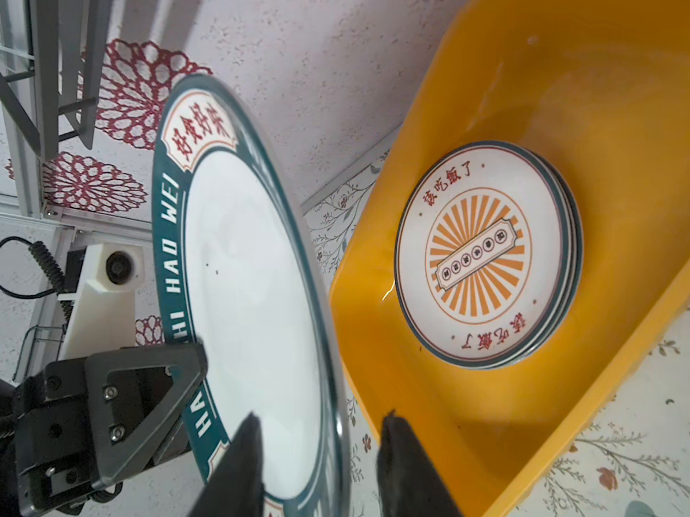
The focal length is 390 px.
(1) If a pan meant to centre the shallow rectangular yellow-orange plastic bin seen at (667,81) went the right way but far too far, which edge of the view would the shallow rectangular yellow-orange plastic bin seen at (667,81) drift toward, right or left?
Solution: left
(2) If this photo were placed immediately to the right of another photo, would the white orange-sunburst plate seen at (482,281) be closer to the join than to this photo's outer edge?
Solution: no
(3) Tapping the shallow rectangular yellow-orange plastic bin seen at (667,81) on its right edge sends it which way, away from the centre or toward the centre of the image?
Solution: toward the centre
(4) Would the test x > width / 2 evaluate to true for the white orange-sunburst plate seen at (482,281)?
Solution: yes
